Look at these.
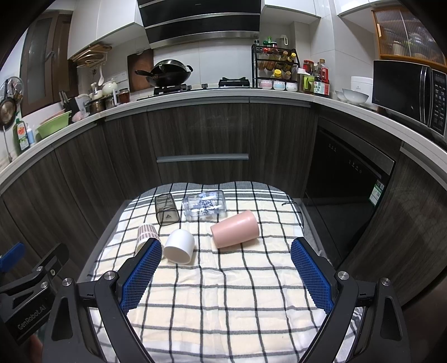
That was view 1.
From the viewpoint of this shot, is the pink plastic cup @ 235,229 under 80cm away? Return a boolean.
true
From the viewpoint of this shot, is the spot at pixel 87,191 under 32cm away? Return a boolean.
false
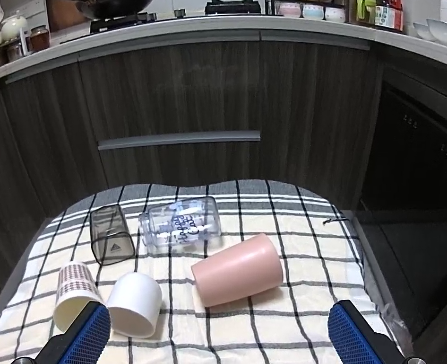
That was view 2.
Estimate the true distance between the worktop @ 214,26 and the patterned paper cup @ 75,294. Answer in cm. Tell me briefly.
I get 76.8cm.
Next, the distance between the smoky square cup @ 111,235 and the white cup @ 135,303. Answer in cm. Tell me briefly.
That's roughly 22.2cm.
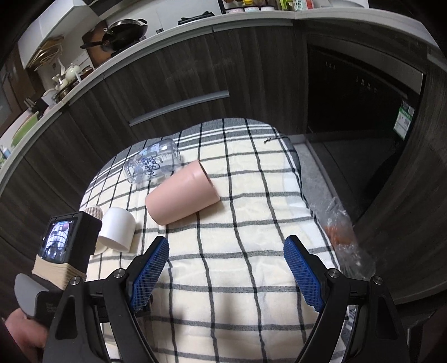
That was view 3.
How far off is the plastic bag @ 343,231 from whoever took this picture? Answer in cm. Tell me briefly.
Its depth is about 50.9cm.
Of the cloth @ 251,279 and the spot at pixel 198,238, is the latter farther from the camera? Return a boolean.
true
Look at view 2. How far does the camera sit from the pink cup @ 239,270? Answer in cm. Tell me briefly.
Roughly 33.9cm.
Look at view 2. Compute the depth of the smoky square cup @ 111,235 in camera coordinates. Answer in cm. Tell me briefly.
The depth is 48.7cm.
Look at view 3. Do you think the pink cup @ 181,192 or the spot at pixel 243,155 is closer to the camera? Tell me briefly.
The pink cup @ 181,192 is in front.
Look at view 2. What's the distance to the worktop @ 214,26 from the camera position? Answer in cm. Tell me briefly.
That's 76.8cm.
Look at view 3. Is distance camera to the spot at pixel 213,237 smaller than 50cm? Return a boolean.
true
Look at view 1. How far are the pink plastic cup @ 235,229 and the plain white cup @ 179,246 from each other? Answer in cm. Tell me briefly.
Around 13.2cm.
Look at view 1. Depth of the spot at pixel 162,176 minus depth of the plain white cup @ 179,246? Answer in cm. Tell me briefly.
Just about 76.3cm.
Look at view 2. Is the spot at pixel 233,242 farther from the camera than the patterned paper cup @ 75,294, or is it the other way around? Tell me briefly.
It would be the spot at pixel 233,242.
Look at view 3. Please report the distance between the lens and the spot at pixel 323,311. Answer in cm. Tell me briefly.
The depth is 5.1cm.
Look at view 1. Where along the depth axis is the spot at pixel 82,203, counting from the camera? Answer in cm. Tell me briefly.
Approximately 75.1cm.
